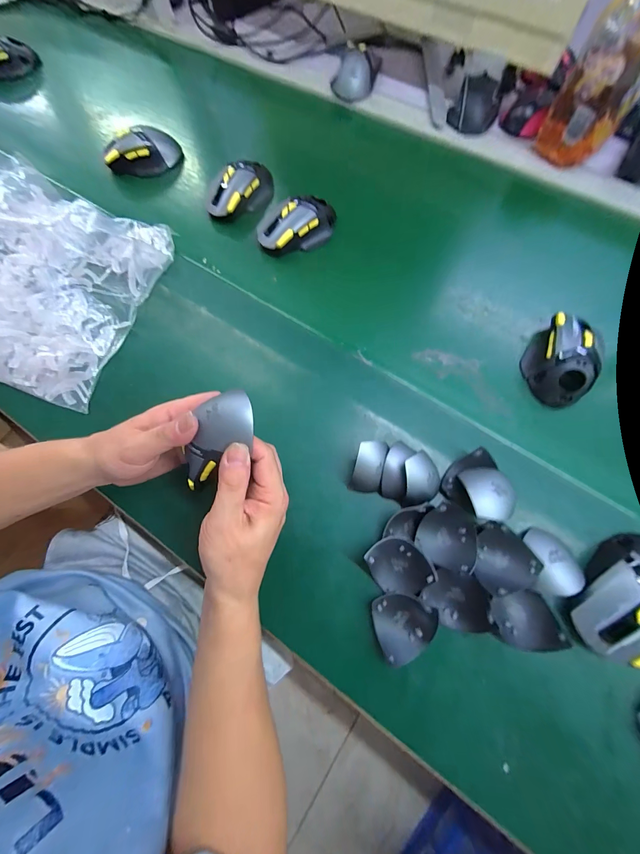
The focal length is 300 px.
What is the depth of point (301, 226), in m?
0.405
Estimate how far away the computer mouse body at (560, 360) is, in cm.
36.0
